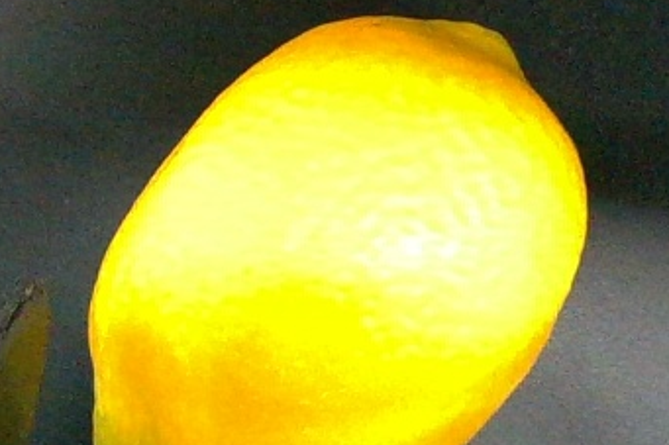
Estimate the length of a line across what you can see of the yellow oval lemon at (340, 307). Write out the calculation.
True span ~ 5.9 cm
Edge pixels: (167, 159), (482, 428)
Span in pixels = sqrt((482 - 167)**2 + (428 - 159)**2) = 414 px
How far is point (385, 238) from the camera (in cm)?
9.9
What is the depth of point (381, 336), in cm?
9.7
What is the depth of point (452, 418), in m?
0.10
